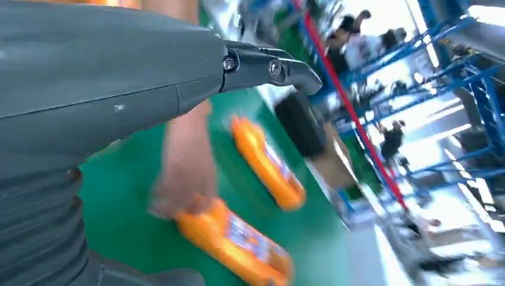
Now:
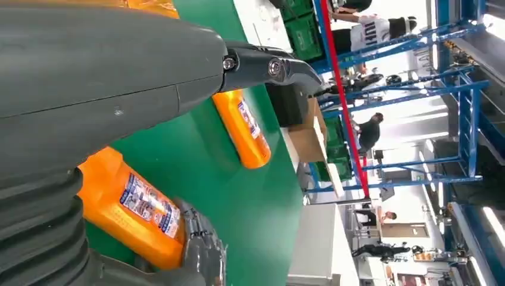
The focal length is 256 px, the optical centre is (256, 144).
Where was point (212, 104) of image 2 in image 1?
[239, 154]
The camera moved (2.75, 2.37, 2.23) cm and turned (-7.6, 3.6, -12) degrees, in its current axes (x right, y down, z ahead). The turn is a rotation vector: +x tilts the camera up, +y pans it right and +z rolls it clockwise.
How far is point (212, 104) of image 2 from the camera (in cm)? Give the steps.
In image 1: (239, 154)
Lens distortion: small
With the camera's turn undone = (239, 154) rotated by (7.6, -3.6, 12) degrees = (225, 115)
Shift in x = 225 - 212 = 13 px
Pixels from centre = 225 - 256 = -31 px
Depth = (focal length × move right - pixels from centre × move ahead) / shift = (256 × 2.75 - (-31) × 2.23) / 13 = (704 - (-69.13)) / 13 = 773.13 / 13 = 59.5 cm
